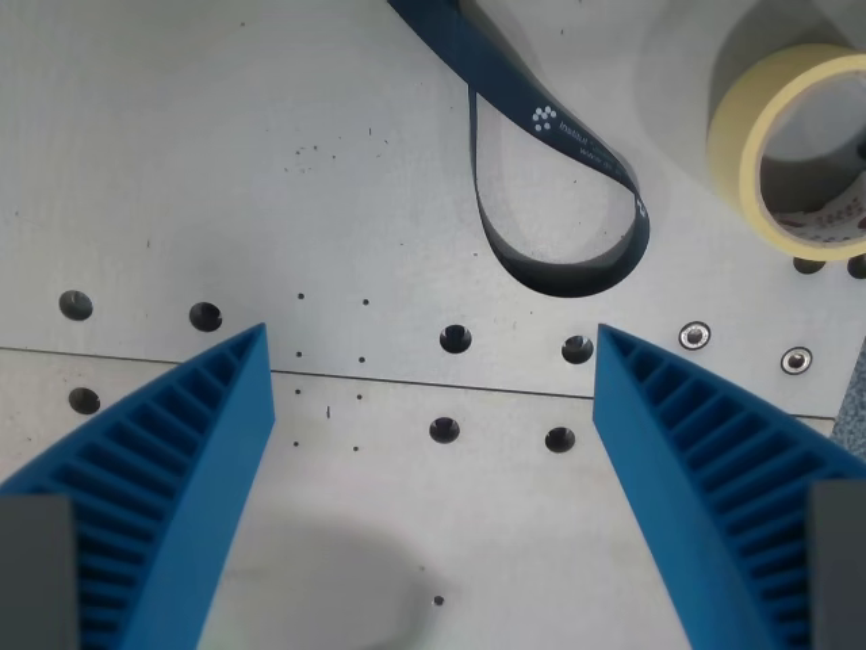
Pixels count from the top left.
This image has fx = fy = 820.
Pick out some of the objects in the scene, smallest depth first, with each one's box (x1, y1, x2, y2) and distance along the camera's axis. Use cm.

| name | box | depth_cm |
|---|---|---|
| yellow masking tape roll | [708, 45, 866, 261] | 37.4 |
| dark blue lanyard | [390, 0, 650, 298] | 38.8 |

